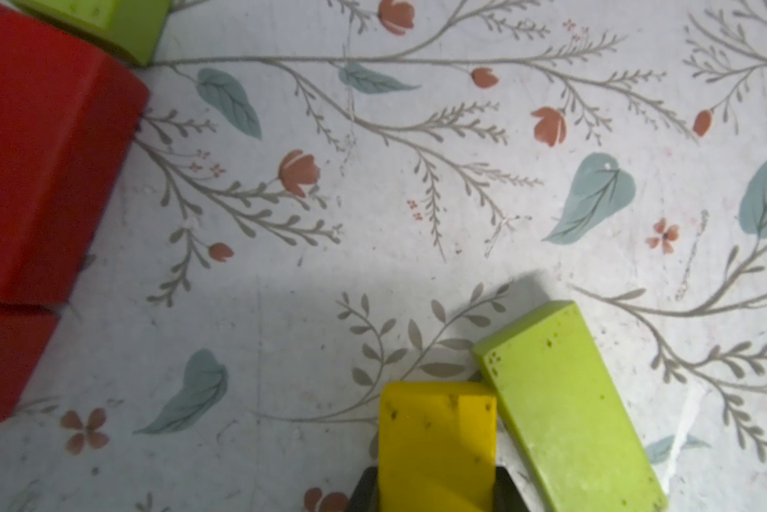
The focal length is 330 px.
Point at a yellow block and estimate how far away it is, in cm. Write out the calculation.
Position in the image: (436, 418)
Edges: (379, 487), (492, 488)
Span in the image = √((492 − 379)² + (488 − 487)²) = 113 px
Actual span ≈ 2.7 cm
Depth = focal length × actual span ÷ span in the image = 330 × 2.7 ÷ 113 = 7.9 cm
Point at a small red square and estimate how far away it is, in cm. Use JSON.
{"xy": [51, 104], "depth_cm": 7.6}
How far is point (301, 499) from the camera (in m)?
0.095
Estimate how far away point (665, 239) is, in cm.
10.7
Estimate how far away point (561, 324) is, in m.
0.088
